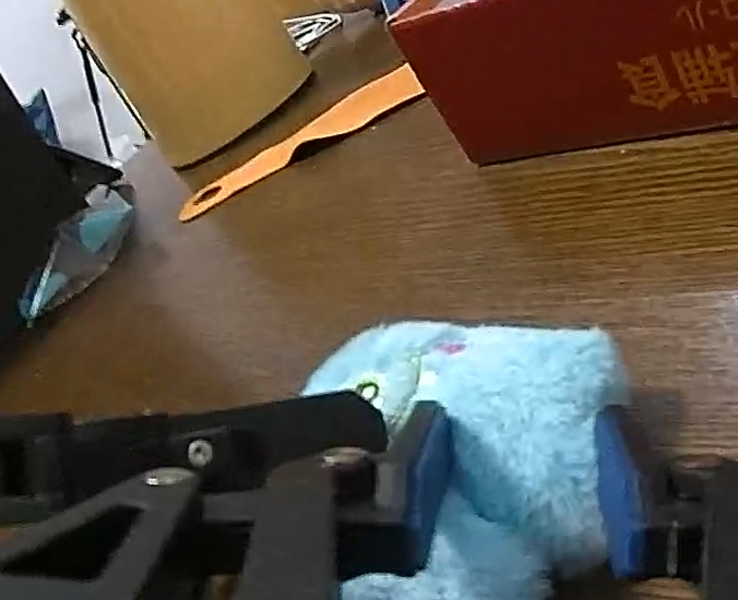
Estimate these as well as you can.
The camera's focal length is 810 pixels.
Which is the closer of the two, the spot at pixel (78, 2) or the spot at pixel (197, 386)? The spot at pixel (197, 386)
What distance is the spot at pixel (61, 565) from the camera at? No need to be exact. About 0.08 metres
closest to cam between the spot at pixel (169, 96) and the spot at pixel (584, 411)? The spot at pixel (584, 411)
